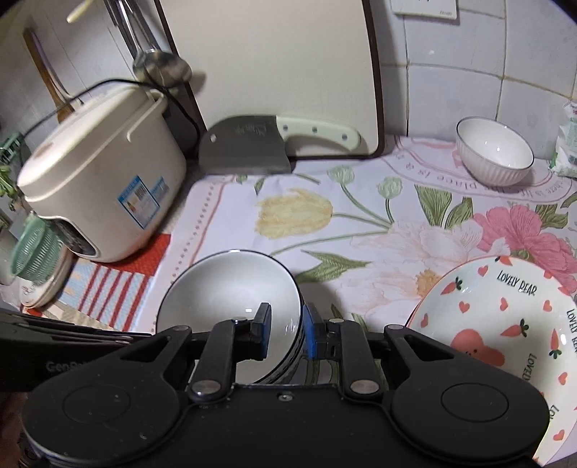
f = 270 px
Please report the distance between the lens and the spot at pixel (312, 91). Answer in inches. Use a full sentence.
Seen from the camera, the spot at pixel (312, 91) lies at a depth of 12.0 in.
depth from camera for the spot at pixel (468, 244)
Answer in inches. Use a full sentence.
The z-distance from the camera to the spot at pixel (468, 244) is 9.7 in.
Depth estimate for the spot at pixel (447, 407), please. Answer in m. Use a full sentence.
The depth of the spot at pixel (447, 407) is 0.044 m.
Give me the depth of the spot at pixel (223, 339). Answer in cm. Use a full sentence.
Looking through the camera, the spot at pixel (223, 339) is about 8.1 cm away.
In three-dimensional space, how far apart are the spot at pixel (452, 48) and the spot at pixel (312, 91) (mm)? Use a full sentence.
The distance of the spot at pixel (452, 48) from the spot at pixel (312, 91) is about 210 mm.
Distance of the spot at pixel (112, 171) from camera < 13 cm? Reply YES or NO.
NO.
